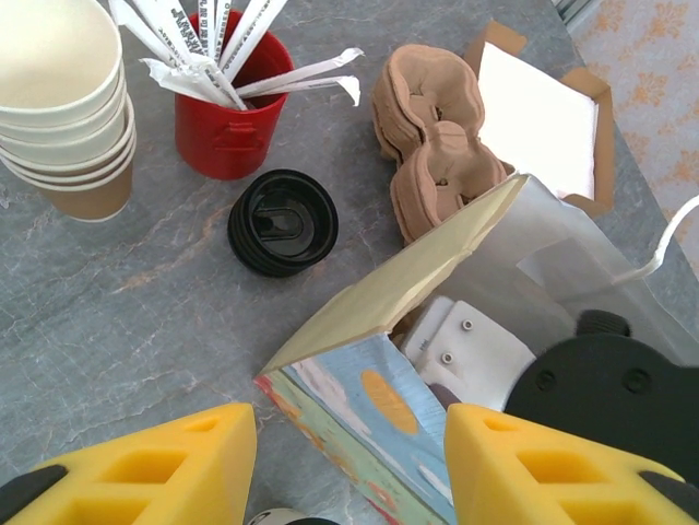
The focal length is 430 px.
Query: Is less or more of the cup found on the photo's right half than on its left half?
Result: less
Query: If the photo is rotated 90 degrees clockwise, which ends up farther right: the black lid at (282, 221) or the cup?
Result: the cup
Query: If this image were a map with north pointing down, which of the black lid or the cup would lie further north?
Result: the black lid
